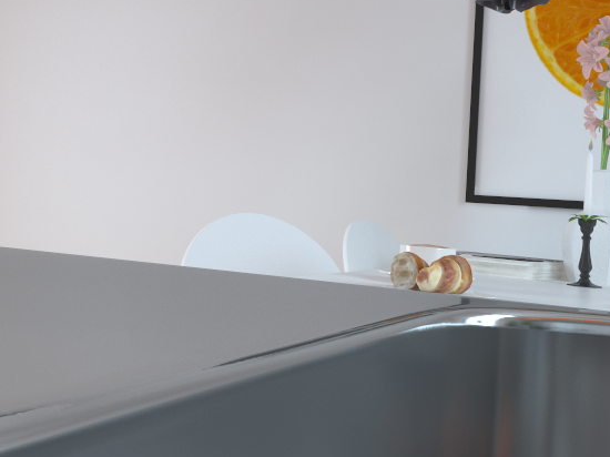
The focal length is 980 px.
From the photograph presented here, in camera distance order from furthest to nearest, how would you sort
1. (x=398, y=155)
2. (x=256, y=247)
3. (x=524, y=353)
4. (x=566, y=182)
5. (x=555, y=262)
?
(x=398, y=155) > (x=566, y=182) > (x=555, y=262) > (x=256, y=247) > (x=524, y=353)

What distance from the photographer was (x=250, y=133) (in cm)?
290

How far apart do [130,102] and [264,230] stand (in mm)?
1266

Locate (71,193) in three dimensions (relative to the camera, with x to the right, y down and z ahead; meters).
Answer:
(-0.76, -0.11, 3.14)

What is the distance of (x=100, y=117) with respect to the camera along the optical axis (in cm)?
310

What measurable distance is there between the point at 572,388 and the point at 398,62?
257 cm

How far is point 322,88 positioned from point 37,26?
3.46 ft

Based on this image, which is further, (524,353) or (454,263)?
(454,263)

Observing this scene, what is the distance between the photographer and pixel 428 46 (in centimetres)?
271

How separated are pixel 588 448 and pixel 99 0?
307 cm

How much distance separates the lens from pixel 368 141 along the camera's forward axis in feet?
9.09

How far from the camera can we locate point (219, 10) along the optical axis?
2.94 meters

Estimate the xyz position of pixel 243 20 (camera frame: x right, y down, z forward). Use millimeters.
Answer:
(-182, -624, 2914)

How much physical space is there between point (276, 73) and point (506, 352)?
2695 millimetres

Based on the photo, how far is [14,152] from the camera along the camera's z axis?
3223 millimetres

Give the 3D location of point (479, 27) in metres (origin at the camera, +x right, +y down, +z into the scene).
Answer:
(0.46, -0.53, 2.64)

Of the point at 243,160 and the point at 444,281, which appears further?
the point at 243,160

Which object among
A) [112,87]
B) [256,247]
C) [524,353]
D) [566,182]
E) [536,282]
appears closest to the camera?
[524,353]

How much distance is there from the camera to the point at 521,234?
8.60 ft

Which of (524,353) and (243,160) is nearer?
(524,353)

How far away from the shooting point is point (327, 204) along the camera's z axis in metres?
2.81

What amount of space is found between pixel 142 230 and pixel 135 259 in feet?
0.30

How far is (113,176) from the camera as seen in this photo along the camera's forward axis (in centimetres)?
308
